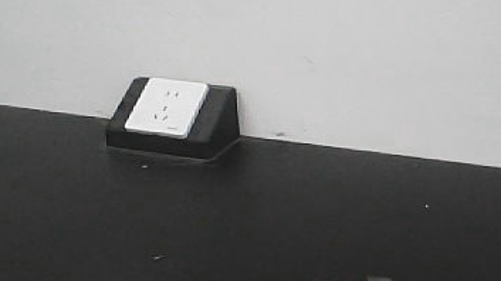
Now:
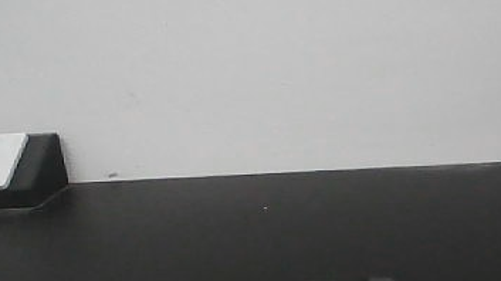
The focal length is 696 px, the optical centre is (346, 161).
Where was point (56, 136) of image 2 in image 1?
[234, 91]
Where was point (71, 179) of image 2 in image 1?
[243, 132]
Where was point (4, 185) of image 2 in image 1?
[184, 134]
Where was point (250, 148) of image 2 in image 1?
[417, 130]
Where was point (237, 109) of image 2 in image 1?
[410, 90]
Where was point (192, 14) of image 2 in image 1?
out of view
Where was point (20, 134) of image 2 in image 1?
[202, 84]
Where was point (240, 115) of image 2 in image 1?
[412, 96]
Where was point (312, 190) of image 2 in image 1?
[476, 190]
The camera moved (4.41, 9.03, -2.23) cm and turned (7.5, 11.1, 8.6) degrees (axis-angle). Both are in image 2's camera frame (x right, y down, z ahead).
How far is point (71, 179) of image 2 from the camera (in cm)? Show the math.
Same point in image 1: (243, 132)
Lens distortion: small
Corrected for the turn = (243, 132) rotated by (-7.5, -11.1, -8.6) degrees = (102, 251)
Shift in y = 251 - 179 = 72 px
Pixels from centre = 251 - 161 = 90 px
Depth = (focal length * move down - pixels from centre * move ahead) / shift = (696 * 9.03 - 90 * (-2.23)) / 72 = (6284.88 - (-200.7)) / 72 = 6485.58 / 72 = 90.1 cm
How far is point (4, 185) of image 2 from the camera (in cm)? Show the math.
Same point in image 1: (184, 134)
Lens distortion: small
Corrected for the turn = (184, 134) rotated by (-7.5, -11.1, -8.6) degrees = (37, 264)
Shift in y = 264 - 185 = 79 px
Pixels from centre = 264 - 161 = 103 px
Depth = (focal length * move down - pixels from centre * move ahead) / shift = (696 * 9.03 - 103 * (-2.23)) / 79 = (6284.88 - (-229.69)) / 79 = 6514.57 / 79 = 82.5 cm
